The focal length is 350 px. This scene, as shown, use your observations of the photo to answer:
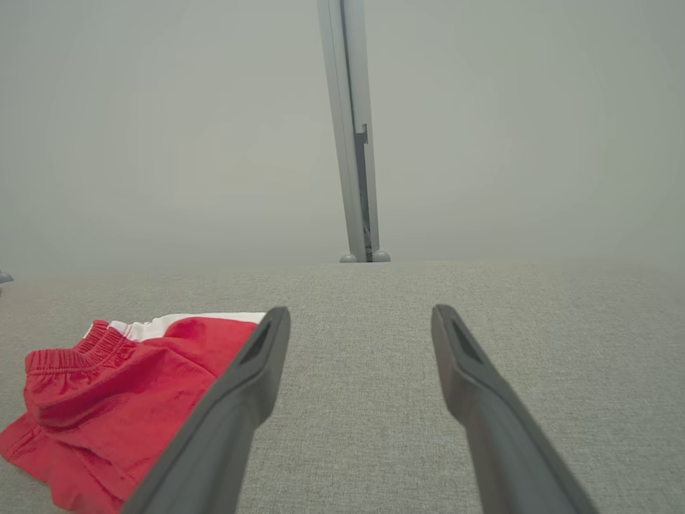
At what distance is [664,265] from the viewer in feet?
2.29

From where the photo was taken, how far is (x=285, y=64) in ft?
2.15

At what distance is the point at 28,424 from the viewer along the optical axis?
0.24 meters

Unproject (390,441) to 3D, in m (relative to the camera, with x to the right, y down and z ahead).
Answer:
(0.032, 0.123, 0.224)

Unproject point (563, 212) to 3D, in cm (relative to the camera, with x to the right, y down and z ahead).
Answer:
(43.8, -8.9, 68.8)

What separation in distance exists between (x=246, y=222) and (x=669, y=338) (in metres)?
0.73

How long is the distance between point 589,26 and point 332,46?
1.370ft

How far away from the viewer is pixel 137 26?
0.66 metres

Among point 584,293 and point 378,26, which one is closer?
point 584,293

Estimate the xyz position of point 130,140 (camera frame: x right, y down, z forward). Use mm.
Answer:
(-438, -240, 754)

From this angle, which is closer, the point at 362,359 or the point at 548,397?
the point at 548,397

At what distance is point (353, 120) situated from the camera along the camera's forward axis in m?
0.69

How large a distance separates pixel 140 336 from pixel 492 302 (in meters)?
0.34

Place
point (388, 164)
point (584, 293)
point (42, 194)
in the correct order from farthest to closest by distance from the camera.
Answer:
point (42, 194), point (388, 164), point (584, 293)

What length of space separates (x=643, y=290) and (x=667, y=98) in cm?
44.6

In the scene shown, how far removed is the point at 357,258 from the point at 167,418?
60.4 centimetres

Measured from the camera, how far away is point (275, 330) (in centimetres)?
9.3

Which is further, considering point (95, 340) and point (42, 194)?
point (42, 194)

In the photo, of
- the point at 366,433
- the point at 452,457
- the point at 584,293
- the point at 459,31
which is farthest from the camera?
the point at 459,31

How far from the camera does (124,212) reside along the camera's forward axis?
82.9 cm

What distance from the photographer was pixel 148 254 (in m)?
0.87

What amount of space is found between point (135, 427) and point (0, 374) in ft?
0.78

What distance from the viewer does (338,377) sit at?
0.28 m
